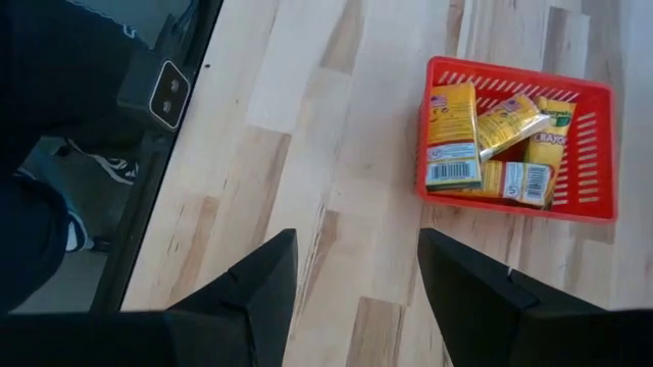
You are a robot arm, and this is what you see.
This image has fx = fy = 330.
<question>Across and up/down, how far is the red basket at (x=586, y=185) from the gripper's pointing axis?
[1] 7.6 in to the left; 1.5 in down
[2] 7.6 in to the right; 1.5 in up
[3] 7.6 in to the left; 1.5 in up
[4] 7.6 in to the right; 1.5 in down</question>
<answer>4</answer>
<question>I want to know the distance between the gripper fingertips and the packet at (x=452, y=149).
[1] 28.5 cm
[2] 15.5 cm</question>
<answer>2</answer>
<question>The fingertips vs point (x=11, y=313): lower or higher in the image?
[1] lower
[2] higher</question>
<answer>2</answer>
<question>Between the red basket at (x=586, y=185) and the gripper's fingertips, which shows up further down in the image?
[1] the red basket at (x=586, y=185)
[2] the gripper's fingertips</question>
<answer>2</answer>
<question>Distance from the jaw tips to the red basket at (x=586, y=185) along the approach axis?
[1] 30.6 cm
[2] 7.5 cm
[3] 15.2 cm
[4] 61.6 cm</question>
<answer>3</answer>
